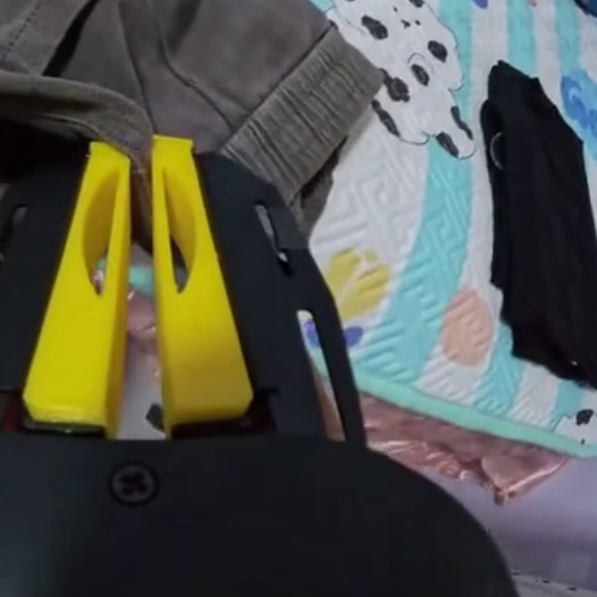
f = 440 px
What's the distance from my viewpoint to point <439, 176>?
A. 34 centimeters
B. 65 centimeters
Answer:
A.
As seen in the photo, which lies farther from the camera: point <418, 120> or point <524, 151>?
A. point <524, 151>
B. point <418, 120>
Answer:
A.
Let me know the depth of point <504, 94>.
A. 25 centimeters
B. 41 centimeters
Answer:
B.
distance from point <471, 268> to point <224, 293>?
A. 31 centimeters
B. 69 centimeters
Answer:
A.
